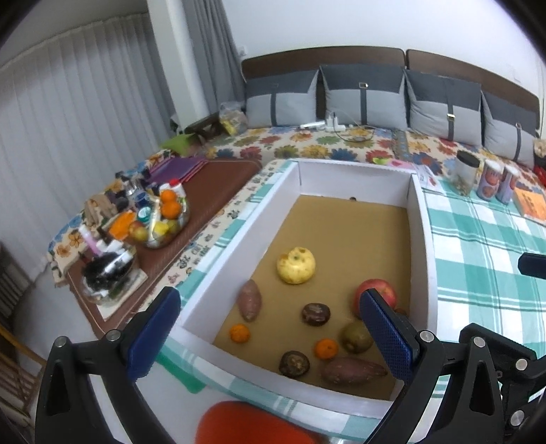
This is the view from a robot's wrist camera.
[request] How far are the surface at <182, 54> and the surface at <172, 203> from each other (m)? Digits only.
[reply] 1.432
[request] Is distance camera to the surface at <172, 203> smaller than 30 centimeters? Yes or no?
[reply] no
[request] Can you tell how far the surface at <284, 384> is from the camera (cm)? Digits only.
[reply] 16.9
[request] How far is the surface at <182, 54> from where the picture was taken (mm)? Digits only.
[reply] 1224
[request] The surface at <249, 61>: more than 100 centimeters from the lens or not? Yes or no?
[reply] yes
